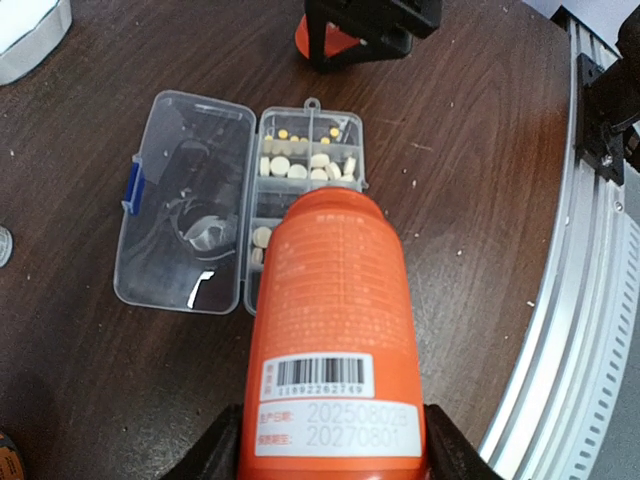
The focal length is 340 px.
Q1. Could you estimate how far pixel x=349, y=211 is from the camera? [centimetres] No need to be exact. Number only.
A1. 11

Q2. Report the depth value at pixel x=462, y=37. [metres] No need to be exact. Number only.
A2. 0.27

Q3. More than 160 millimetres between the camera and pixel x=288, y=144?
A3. Yes

